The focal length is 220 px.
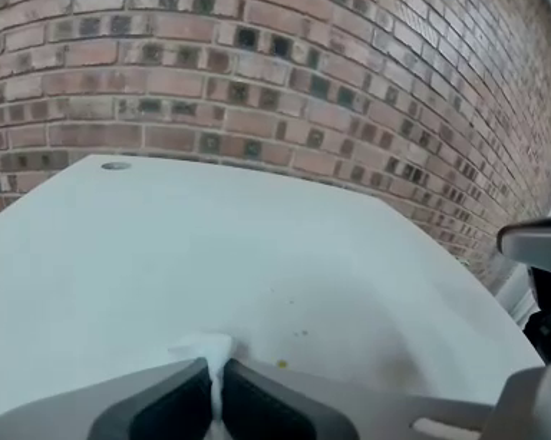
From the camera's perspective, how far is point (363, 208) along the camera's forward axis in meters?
0.51

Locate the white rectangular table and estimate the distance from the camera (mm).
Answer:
[185, 244], 188 mm

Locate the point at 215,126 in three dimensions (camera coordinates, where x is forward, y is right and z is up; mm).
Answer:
(464, -124, 214)

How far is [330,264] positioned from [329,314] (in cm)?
7.8

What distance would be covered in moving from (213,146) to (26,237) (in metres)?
0.42

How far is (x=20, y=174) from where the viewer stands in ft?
1.01

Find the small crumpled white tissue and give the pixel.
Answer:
(204,351)

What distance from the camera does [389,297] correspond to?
220 millimetres

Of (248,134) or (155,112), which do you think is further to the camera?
(248,134)

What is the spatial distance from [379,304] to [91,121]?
60.1 centimetres

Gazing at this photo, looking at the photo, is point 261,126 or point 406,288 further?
point 261,126

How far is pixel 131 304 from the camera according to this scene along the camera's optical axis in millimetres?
110

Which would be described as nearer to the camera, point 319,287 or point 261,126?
point 319,287

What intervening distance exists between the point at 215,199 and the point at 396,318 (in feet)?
0.85

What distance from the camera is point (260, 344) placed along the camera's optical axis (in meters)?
0.12

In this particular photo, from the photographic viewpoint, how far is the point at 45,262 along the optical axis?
0.340 ft

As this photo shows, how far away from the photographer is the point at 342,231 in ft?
1.10

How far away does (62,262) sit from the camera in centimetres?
11.2

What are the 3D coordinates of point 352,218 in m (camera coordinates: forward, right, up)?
(0.410, 0.142, 0.004)
